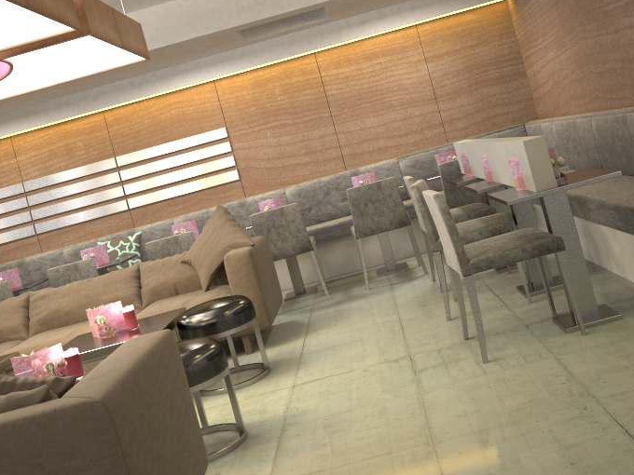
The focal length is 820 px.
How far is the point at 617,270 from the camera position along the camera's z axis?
451cm

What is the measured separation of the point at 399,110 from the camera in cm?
748

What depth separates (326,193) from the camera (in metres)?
7.41

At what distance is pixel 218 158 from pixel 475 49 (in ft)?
8.43

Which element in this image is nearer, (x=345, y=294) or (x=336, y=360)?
(x=336, y=360)

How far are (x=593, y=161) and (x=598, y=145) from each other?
0.74 feet

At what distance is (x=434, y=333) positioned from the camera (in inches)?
172

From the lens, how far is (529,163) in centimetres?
357

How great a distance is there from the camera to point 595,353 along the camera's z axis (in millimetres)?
3363

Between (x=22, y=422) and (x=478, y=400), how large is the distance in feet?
5.70

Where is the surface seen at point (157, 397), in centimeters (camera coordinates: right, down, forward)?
(-47, 46, 248)

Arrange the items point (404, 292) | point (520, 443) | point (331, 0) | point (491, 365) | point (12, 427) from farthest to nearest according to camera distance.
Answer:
1. point (331, 0)
2. point (404, 292)
3. point (491, 365)
4. point (520, 443)
5. point (12, 427)

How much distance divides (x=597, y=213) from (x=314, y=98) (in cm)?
373

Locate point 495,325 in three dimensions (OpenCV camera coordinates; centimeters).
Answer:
(90, 44, 420)

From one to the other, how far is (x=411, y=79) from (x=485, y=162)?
294 centimetres

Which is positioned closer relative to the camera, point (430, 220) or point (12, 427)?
point (12, 427)

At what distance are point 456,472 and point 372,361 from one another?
154 centimetres

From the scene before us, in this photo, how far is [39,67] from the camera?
172 inches

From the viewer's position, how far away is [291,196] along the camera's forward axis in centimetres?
743

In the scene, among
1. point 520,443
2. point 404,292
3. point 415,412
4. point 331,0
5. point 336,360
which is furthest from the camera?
point 331,0

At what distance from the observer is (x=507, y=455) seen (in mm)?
2646

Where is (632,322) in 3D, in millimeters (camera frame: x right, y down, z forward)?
(1370, 367, 3621)

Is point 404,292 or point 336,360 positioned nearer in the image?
point 336,360
